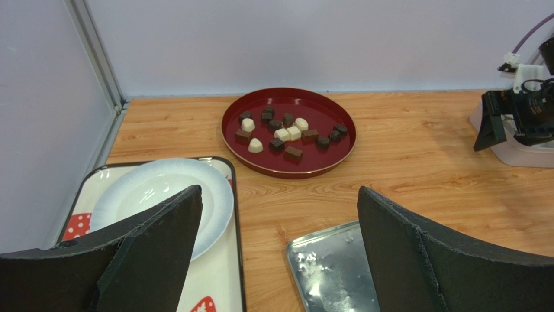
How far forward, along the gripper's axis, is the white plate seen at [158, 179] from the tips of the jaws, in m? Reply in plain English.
To be level with the white plate seen at [158, 179], the gripper must still advance 0.202 m.

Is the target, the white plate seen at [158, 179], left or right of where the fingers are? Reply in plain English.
With the gripper as reference, the white plate seen at [158, 179] sits to the left.

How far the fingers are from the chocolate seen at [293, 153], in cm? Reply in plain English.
From the end effector fingertips to the chocolate seen at [293, 153] it is 42.5 cm.

